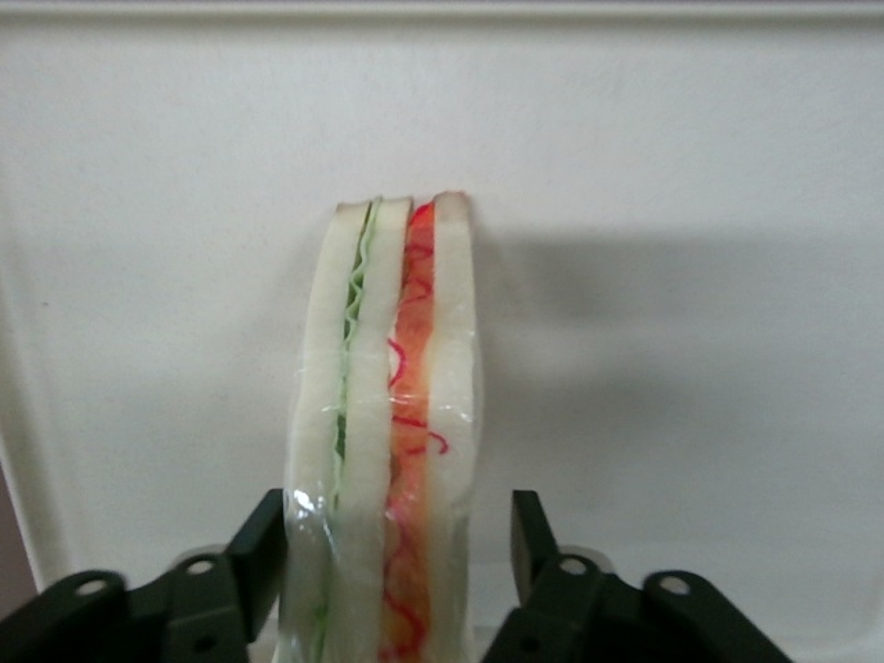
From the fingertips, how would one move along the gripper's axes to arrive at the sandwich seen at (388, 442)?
0.2 cm to the left / 3.0 cm up / 2.2 cm back.
